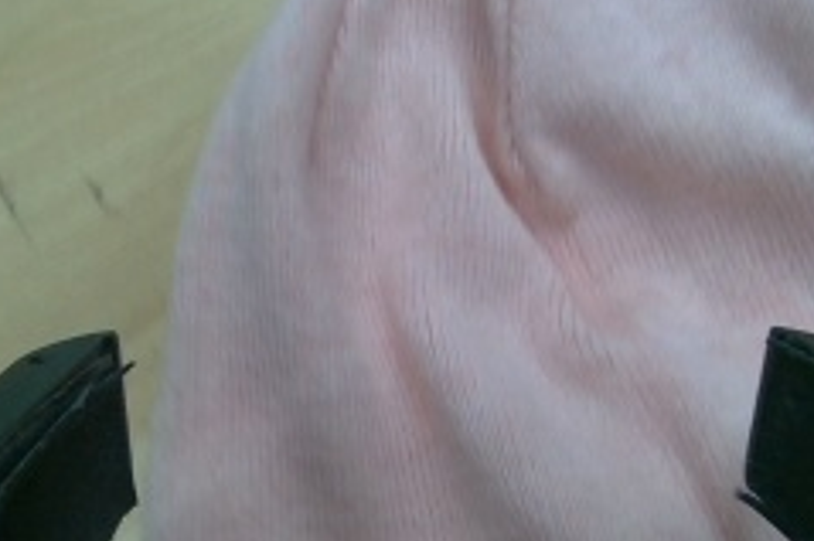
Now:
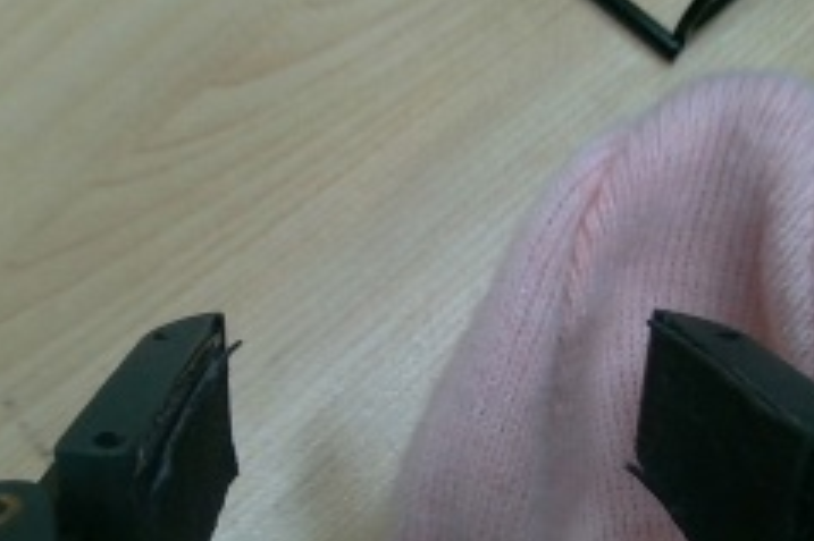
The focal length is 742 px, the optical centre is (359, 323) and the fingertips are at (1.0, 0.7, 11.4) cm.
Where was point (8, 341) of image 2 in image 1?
out of view
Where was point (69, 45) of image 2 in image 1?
out of view
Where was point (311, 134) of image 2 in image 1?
out of view
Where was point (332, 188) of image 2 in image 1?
[243, 23]
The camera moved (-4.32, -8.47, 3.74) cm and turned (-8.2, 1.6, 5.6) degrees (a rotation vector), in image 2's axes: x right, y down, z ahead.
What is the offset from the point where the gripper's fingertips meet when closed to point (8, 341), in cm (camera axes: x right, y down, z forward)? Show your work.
Match in image 1: out of view, so can't triangulate
Depth by eye ≈ 16.3 cm
Right of the camera = (x - centre x) × depth / focal length = (8 - 359) × 16.3 / 742 = -7.7 cm
Down from the camera = (y - centre y) × depth / focal length = (341 - 323) × 16.3 / 742 = 0.4 cm
Offset = (right, down, depth) - fingertips = (-7.7, 0.4, 16.3) - (1.0, 0.7, 11.4) = (-8.7, -0.3, 4.9) cm
Between the fingers? no
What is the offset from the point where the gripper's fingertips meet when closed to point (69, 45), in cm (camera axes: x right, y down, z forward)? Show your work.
Match in image 1: out of view, so can't triangulate
Depth by eye ≈ 18.1 cm
Right of the camera = (x - centre x) × depth / focal length = (69 - 359) × 18.1 / 742 = -7.1 cm
Down from the camera = (y - centre y) × depth / focal length = (45 - 323) × 18.1 / 742 = -6.8 cm
Offset = (right, down, depth) - fingertips = (-7.1, -6.8, 18.1) - (1.0, 0.7, 11.4) = (-8.1, -7.5, 6.7) cm
Between the fingers? no
